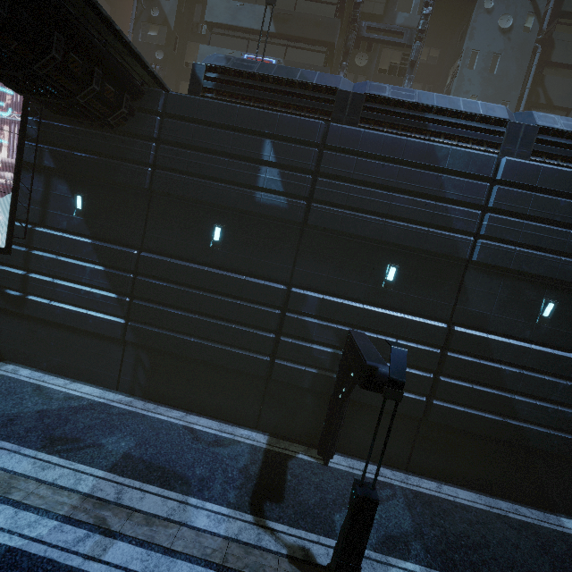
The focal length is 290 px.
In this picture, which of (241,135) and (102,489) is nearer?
(102,489)

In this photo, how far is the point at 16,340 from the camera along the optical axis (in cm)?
1212

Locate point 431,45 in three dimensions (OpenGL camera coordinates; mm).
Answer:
(12640, 20963, -24891)

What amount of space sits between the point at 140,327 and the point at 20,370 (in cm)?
558

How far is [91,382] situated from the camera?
1196cm

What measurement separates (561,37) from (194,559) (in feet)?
120

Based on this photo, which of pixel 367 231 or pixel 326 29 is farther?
pixel 326 29

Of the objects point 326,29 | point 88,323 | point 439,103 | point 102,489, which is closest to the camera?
point 102,489

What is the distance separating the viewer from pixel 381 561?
7332 millimetres

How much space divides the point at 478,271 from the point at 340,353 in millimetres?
5701

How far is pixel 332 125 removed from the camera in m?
10.0

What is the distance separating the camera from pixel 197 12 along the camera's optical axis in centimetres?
2230

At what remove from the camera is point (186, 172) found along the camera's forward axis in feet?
35.0

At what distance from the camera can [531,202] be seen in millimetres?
9625

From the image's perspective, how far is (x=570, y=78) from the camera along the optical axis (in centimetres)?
2195

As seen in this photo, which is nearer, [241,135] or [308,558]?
[308,558]

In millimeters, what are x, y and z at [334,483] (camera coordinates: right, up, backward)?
(1633, -6635, -9586)

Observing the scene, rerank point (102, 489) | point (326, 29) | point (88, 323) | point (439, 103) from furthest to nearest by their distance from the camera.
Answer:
point (326, 29) > point (88, 323) > point (439, 103) > point (102, 489)

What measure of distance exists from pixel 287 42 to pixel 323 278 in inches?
721

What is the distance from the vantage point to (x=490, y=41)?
67.2 feet

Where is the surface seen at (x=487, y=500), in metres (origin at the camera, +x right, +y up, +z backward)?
(7.40, -7.86, -10.51)

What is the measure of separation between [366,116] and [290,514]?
1303 cm

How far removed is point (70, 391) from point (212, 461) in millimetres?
6568
